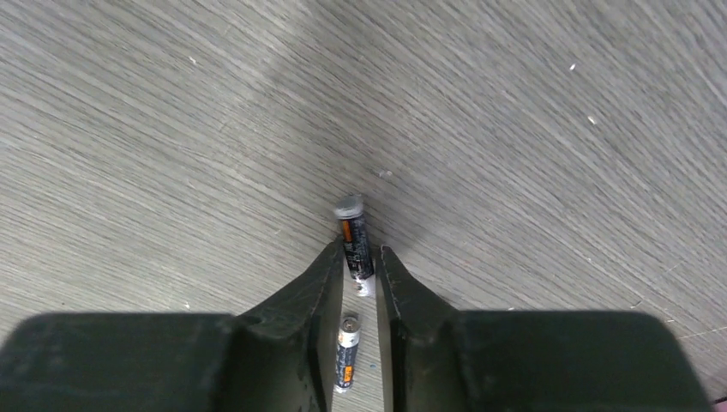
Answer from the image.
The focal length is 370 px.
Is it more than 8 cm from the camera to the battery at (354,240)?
Yes
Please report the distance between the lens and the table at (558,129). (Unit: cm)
13.3
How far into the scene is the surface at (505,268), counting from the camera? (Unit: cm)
16.2
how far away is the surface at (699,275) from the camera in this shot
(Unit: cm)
17.2
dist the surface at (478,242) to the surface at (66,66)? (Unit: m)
0.157
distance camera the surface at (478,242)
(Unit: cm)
15.5
